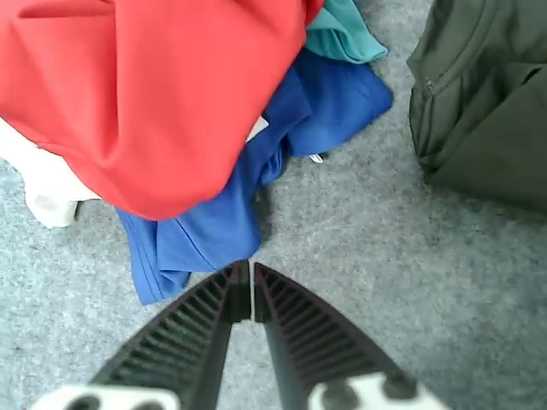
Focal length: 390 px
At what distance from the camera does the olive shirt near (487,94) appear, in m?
Looks like 0.223m.
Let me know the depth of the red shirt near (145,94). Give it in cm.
It's roughly 14.7cm from the lens.
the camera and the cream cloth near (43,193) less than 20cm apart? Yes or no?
No
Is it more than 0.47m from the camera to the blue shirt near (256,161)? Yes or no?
No
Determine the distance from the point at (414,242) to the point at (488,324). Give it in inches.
Roughly 2.5in.
